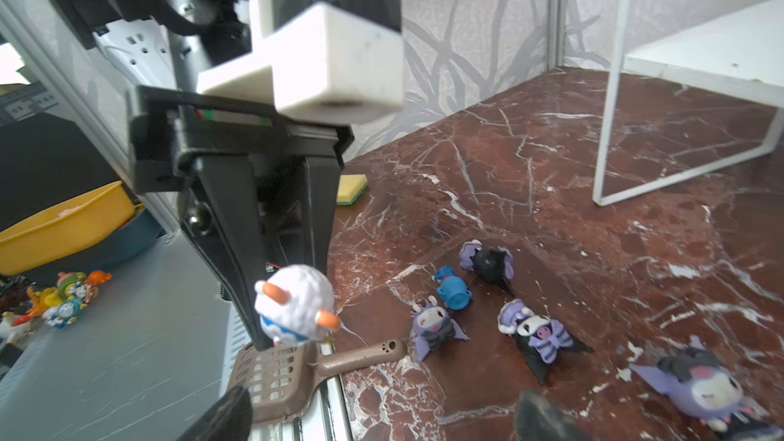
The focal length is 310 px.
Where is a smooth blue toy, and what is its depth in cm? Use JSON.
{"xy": [452, 292], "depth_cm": 31.6}
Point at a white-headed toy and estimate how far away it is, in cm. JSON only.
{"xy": [294, 310], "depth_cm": 11.0}
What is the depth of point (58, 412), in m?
0.38
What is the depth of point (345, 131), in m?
0.17
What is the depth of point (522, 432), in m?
0.09
